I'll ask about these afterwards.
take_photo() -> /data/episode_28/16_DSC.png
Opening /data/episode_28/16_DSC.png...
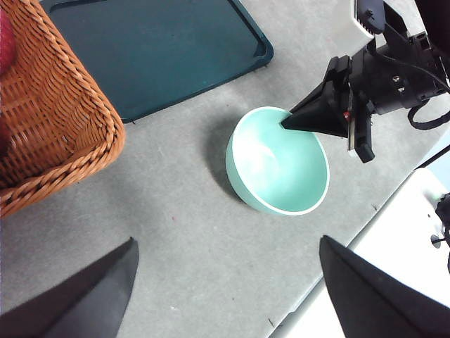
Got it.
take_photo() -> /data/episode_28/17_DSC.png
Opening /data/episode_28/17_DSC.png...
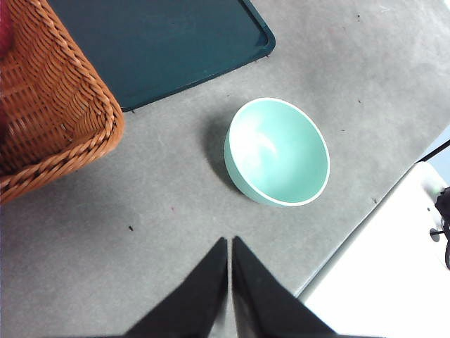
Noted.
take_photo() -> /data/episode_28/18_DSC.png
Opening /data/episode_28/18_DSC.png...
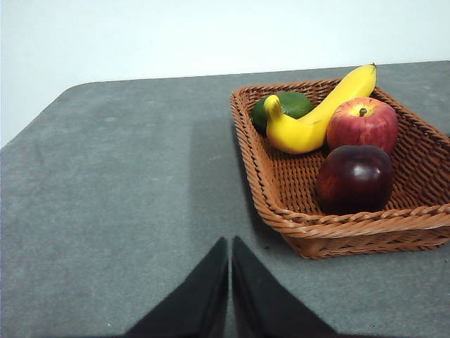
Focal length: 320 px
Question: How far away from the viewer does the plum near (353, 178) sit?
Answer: around 25.8cm

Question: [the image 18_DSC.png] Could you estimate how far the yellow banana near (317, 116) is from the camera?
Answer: around 37.2cm

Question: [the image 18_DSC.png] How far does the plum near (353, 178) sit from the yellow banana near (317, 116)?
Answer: around 13.3cm

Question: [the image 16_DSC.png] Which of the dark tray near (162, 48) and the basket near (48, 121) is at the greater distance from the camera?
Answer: the dark tray

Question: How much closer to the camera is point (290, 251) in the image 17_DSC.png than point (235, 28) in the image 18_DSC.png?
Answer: 30.0cm

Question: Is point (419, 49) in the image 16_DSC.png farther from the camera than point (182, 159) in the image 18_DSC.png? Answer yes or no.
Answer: no

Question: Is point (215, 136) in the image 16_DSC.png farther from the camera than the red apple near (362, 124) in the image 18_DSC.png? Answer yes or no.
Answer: yes

